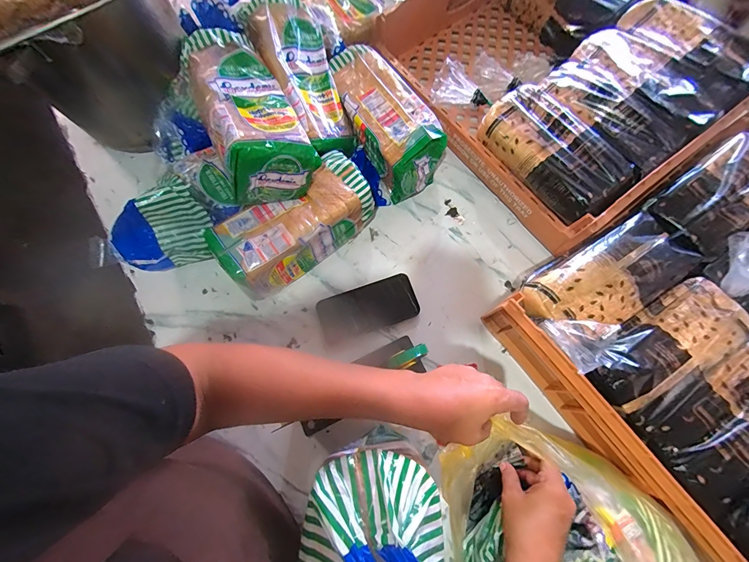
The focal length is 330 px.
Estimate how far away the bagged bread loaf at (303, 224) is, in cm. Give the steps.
Opposite edges: (226, 273), (368, 181)
Physical size across the line of sight ≈ 28.6 cm
Size in the image = √((368 - 226)² + (273 - 181)²) = 169 px
Distance = focal length × physical size / size in the image = 330 × 28.6 / 169 = 55.8 cm
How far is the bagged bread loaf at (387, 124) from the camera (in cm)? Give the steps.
Opposite edges: (350, 45), (424, 189)
Physical size across the line of sight ≈ 30.3 cm
Size in the image = √((424 - 350)² + (189 - 45)²) = 162 px
Distance = focal length × physical size / size in the image = 330 × 30.3 / 162 = 61.7 cm
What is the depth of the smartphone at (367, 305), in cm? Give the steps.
Opposite edges: (319, 325), (414, 293)
Physical size across the line of sight ≈ 17.3 cm
Size in the image = √((414 - 319)² + (325 - 293)²) = 100 px
Distance = focal length × physical size / size in the image = 330 × 17.3 / 100 = 57.1 cm
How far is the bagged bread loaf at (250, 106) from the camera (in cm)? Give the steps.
Opposite edges: (214, 28), (286, 200)
Physical size across the line of sight ≈ 29.8 cm
Size in the image = √((286 - 214)² + (200 - 28)²) = 186 px
Distance = focal length × physical size / size in the image = 330 × 29.8 / 186 = 52.9 cm
